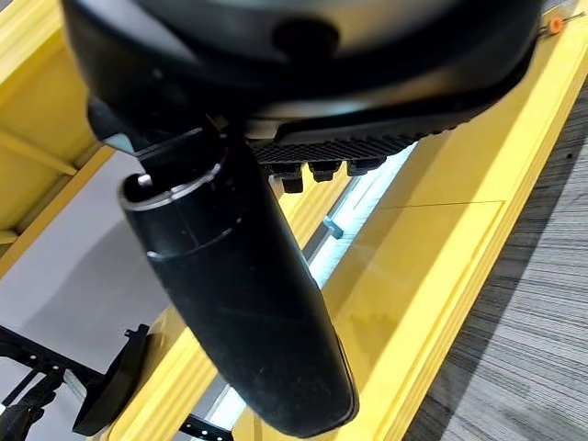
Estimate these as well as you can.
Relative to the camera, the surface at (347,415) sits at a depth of 12.0 cm.
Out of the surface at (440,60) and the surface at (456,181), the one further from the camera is the surface at (456,181).
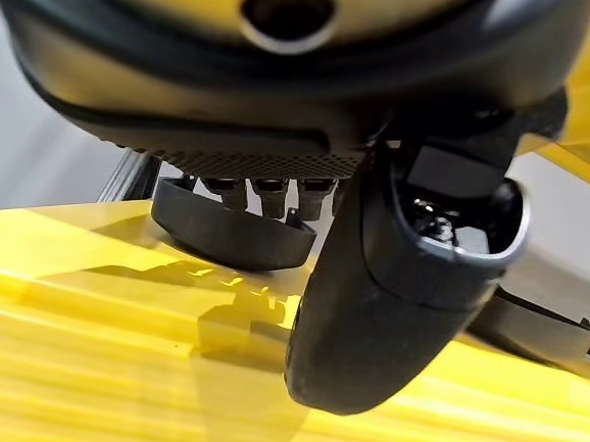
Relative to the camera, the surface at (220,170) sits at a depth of 9.0 cm.
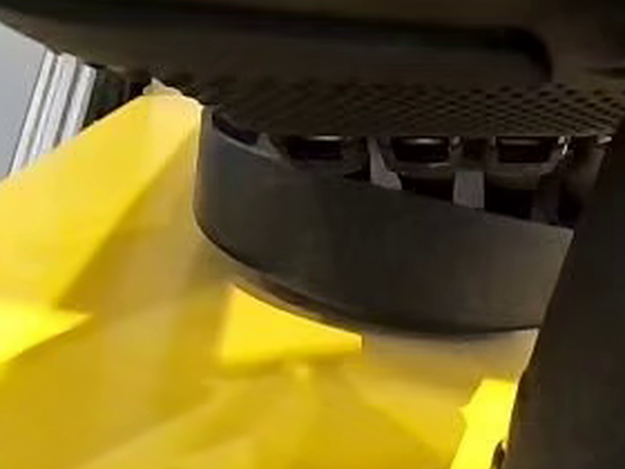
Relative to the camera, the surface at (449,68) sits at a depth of 6.7 cm.
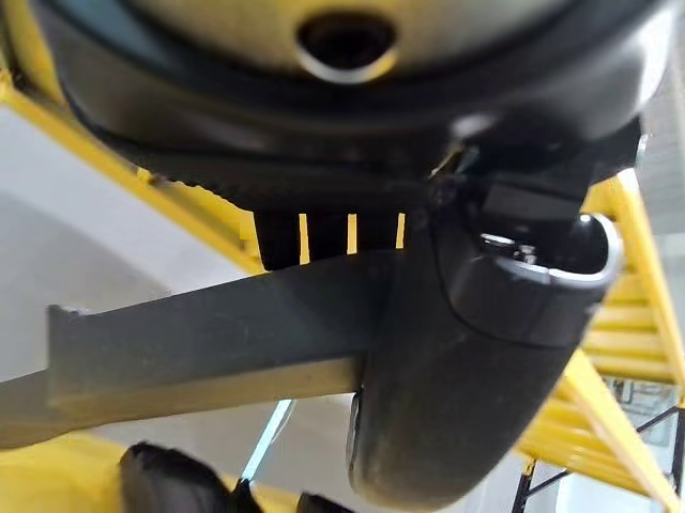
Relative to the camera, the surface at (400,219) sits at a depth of 10.8 cm.
